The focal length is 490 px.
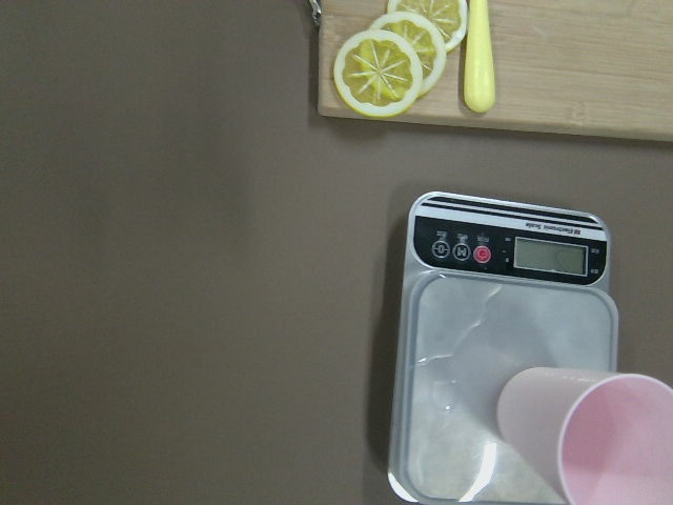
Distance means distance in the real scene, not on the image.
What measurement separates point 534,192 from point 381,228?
0.120 meters

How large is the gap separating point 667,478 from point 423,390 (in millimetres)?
132

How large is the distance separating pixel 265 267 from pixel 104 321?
10.9 centimetres

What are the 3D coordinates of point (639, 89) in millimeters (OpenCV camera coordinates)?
(224, -122, 360)

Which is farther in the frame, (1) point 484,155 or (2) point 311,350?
(1) point 484,155

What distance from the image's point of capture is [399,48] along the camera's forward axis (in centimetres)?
32.5

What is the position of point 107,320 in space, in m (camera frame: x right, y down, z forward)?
(-0.149, 0.042, 0.317)

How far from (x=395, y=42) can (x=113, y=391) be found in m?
0.294

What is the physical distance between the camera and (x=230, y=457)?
323 millimetres

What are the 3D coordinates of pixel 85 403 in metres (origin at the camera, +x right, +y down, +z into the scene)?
(-0.161, 0.095, 0.313)

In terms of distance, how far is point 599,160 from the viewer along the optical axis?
1.217 ft

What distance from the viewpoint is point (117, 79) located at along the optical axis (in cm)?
32.6

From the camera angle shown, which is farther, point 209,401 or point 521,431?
point 209,401

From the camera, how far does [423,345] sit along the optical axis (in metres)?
0.307

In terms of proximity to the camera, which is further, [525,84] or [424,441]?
[525,84]

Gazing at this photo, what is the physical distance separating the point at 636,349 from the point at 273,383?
0.889 feet

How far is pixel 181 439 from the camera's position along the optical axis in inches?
12.57

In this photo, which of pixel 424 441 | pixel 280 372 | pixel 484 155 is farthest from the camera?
pixel 484 155

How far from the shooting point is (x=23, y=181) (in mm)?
315

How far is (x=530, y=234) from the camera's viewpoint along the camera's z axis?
1.106 feet

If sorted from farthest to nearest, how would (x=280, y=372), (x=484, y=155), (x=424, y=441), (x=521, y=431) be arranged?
1. (x=484, y=155)
2. (x=280, y=372)
3. (x=424, y=441)
4. (x=521, y=431)

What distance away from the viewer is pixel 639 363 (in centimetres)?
36.7

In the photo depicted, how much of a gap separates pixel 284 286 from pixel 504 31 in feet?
0.781
